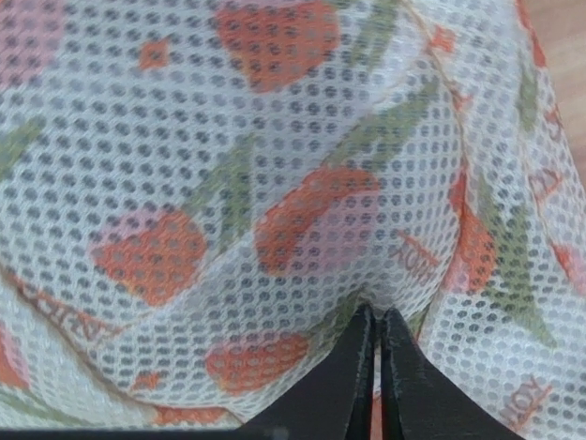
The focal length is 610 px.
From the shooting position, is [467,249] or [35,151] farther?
[467,249]

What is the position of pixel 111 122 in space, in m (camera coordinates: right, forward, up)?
(-0.033, 0.118, 0.018)

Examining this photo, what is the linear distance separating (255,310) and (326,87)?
0.158 feet

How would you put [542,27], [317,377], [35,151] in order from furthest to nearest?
[542,27] → [35,151] → [317,377]

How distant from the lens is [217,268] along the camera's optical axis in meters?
0.12

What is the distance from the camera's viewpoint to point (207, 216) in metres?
0.12

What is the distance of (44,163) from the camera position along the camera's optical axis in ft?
0.39

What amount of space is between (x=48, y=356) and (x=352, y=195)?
0.07 m

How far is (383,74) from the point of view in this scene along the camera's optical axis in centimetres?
12.0

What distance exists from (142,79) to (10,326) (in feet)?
0.19

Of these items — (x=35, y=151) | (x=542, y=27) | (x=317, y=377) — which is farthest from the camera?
(x=542, y=27)

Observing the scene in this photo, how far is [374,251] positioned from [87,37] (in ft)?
0.22

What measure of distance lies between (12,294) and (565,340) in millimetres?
130

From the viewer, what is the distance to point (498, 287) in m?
0.15

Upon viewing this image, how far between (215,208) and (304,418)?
0.05 meters

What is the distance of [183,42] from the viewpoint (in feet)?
0.38

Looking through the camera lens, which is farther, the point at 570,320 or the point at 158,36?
the point at 570,320

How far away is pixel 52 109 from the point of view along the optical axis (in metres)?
0.12

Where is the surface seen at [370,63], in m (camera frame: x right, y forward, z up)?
(0.015, 0.119, 0.030)

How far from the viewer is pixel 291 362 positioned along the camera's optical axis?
13.9 centimetres

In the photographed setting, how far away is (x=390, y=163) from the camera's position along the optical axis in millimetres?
123

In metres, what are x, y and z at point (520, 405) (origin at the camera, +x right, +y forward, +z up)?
(0.062, 0.156, -0.050)

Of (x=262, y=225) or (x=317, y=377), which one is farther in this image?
(x=262, y=225)
